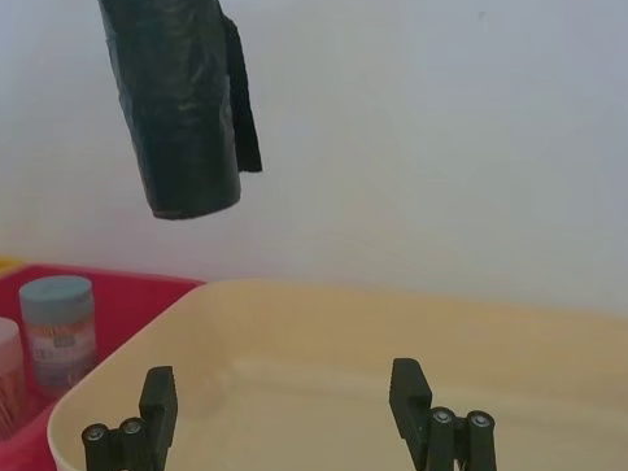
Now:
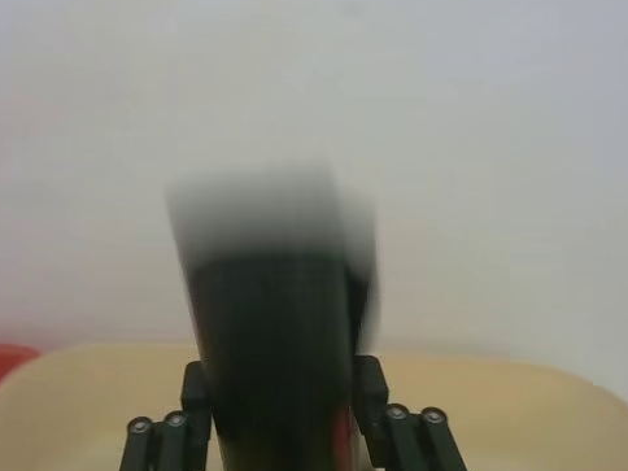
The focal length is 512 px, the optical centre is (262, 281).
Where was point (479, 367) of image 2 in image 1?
[581, 324]
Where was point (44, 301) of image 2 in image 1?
[210, 252]
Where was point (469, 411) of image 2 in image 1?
[570, 364]
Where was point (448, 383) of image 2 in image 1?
[551, 336]
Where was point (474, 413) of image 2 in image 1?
[575, 366]
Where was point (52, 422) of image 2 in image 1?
[213, 338]
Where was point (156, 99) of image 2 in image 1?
[319, 91]
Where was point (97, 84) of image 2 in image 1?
[275, 80]
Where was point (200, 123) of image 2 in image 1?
[351, 111]
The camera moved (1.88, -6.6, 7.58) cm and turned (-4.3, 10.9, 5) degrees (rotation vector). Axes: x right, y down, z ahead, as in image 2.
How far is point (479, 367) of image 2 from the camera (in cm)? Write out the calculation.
In image 1: (581, 324)
Lens distortion: small
With the camera's turn undone = (581, 324) rotated by (4.3, -10.9, -5) degrees = (459, 262)
Shift in y = 262 - 367 = -105 px
Pixels from centre = 262 - 281 = -19 px
Depth = (focal length * move down - pixels from centre * move ahead) / shift = (512 * (-6.6) - (-19) * 7.58) / (-105) = (-3379.2 - (-144.02)) / (-105) = -3235.18 / (-105) = 30.8 cm
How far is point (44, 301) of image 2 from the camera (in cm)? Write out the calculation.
In image 1: (210, 252)
Lens distortion: small
With the camera's turn undone = (210, 252) rotated by (4.3, -10.9, -5) degrees = (104, 221)
Shift in y = 221 - 301 = -80 px
Pixels from centre = 221 - 281 = -60 px
Depth = (focal length * move down - pixels from centre * move ahead) / shift = (512 * (-6.6) - (-60) * 7.58) / (-80) = (-3379.2 - (-454.8)) / (-80) = -2924.4 / (-80) = 36.6 cm
